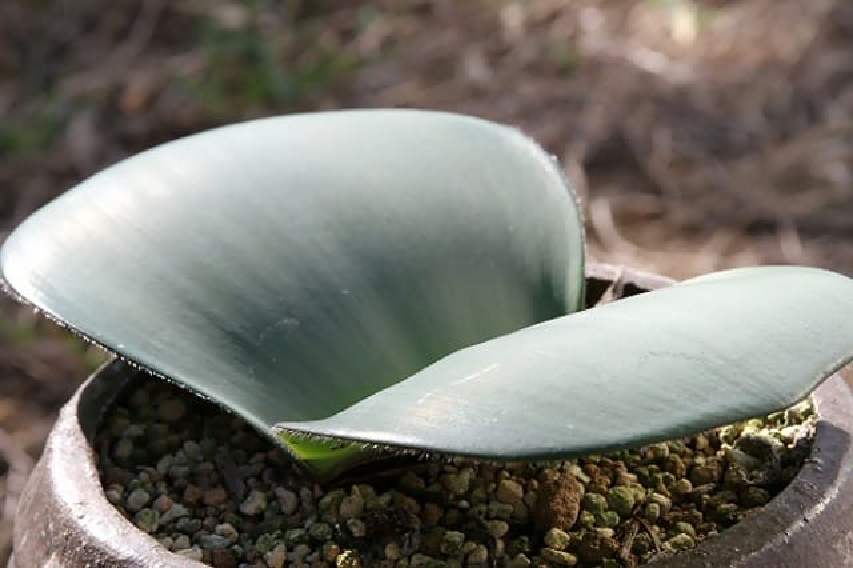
distance camera to the brown pebble @ (557,503) (cm) ... 29.8
lens-to-pixel (67,251) distance (cm) ... 29.2
the broad green leaf @ (616,371) observed depth (cm) ... 24.1
pixel (111,474) depth from viewpoint (cm) ... 31.1
pixel (111,314) vs pixel (640,418) farther ... pixel (111,314)
line length the broad green leaf @ (616,371) to the brown pebble @ (557,503) (cm) ... 6.2
pixel (640,418) to pixel (111,314) dist (cm) ... 9.0
